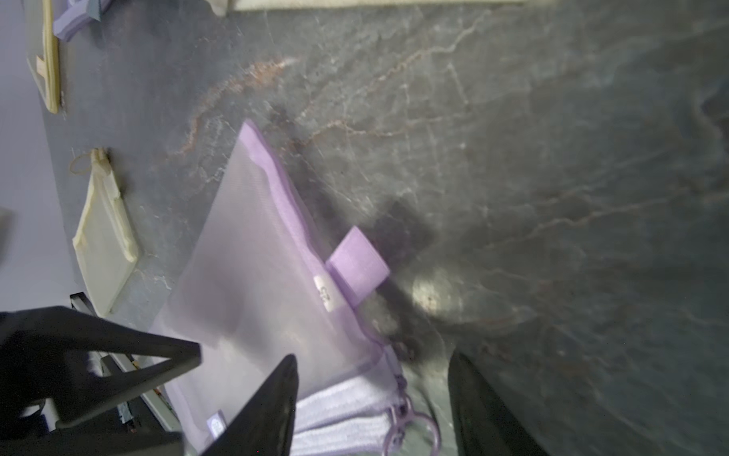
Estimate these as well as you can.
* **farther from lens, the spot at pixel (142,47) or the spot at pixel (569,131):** the spot at pixel (142,47)
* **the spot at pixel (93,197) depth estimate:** 31.9 centimetres
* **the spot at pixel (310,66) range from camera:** 11.2 centimetres
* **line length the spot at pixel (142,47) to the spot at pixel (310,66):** 17.7 centimetres
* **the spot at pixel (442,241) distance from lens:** 9.2 centimetres
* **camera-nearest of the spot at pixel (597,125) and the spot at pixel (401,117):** the spot at pixel (597,125)
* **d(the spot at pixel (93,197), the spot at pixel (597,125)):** 45.0 centimetres
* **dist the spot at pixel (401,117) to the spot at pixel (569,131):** 4.9 centimetres
